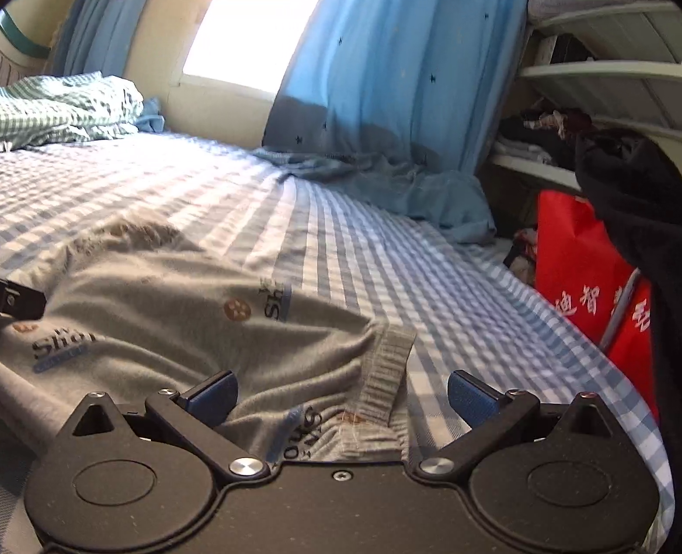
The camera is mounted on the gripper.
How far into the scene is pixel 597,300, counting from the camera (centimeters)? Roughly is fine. 41cm
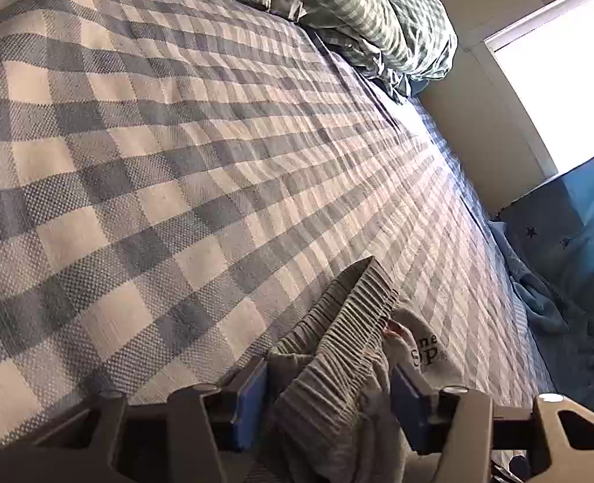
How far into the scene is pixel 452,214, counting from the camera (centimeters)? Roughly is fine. 74cm
